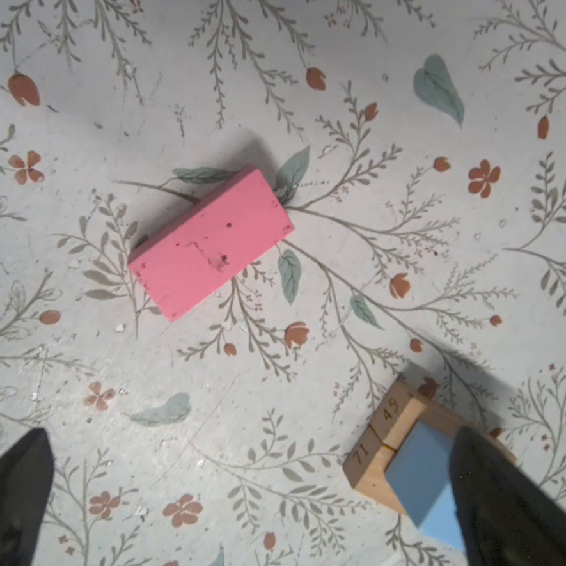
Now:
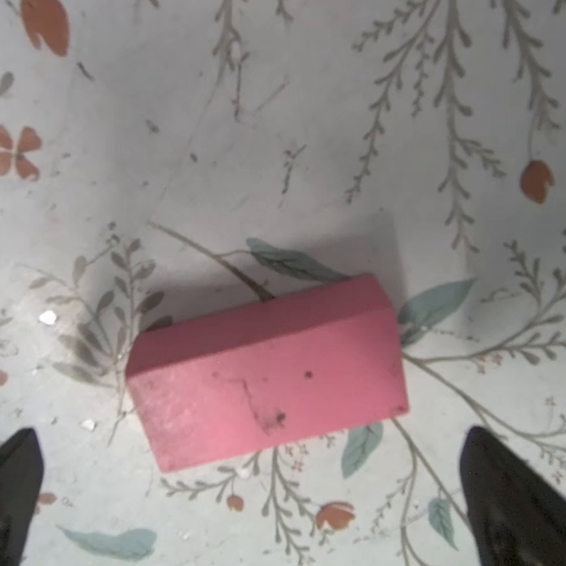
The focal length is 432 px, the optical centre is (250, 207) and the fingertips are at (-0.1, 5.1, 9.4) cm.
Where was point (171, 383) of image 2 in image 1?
[154, 259]
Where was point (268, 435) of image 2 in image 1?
[221, 272]
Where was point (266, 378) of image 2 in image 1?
[206, 236]
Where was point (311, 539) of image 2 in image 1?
[288, 358]
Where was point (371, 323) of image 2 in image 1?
[252, 180]
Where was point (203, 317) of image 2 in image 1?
[164, 226]
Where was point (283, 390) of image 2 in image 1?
[218, 240]
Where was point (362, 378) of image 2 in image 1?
[259, 216]
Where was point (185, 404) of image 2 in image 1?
[166, 270]
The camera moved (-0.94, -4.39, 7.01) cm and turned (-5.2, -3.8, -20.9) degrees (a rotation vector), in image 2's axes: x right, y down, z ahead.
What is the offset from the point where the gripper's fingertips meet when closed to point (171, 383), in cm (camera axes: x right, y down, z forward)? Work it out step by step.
Same point in image 1: (154, 259)
Lens distortion: small
Without the rotation = (154, 259) rotated by (5.2, 3.8, 20.9) degrees = (178, 188)
Disparity in y = 188 − 383 = -195 px
Pixels from centre = 188 − 207 = -19 px
Depth = (focal length × move down − pixels from centre × move ahead) ÷ disparity = (432 × (-4.39) − (-19) × 7.01) ÷ (-195) = (-1896.48 − (-133.19)) ÷ (-195) = -1763.29 ÷ (-195) = 9.0 cm
Right of the camera ≈ -1.7 cm
Down from the camera ≈ 3.5 cm
Offset = (right, down, depth) − fingertips = (-1.7, 3.5, 9.0) − (-0.1, 5.1, 9.4) = (-1.6, -1.6, -0.4) cm
Would the fingertips close on that exact spot? maybe
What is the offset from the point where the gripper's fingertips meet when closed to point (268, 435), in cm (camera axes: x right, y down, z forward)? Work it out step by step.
Same point in image 1: (221, 272)
Lens distortion: small
Without the rotation = (221, 272) rotated by (5.2, 3.8, 20.9) degrees = (235, 224)
Disparity in y = 224 − 435 = -211 px
Pixels from centre = 224 − 207 = 17 px
Depth = (focal length × move down − pixels from centre × move ahead) ÷ disparity = (432 × (-4.39) − 17 × 7.01) ÷ (-211) = (-1896.48 − 119.17) ÷ (-211) = -2015.65 ÷ (-211) = 9.6 cm
Right of the camera ≈ 0.4 cm
Down from the camera ≈ 4.7 cm
Offset = (right, down, depth) − fingertips = (0.4, 4.7, 9.6) − (-0.1, 5.1, 9.4) = (0.5, -0.4, 0.2) cm
Would the fingertips close on that exact spot? yes
